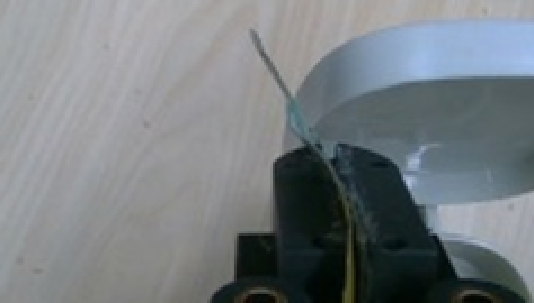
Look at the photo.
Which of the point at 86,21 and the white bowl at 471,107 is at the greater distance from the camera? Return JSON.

{"value": "point at 86,21"}

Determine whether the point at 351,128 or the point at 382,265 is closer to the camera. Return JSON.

{"value": "point at 382,265"}

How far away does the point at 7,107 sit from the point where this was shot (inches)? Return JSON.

{"value_in": 11.1}

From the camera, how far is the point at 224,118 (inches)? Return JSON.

{"value_in": 11.5}

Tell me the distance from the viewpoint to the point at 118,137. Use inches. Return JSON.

{"value_in": 11.1}

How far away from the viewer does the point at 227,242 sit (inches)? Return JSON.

{"value_in": 10.8}

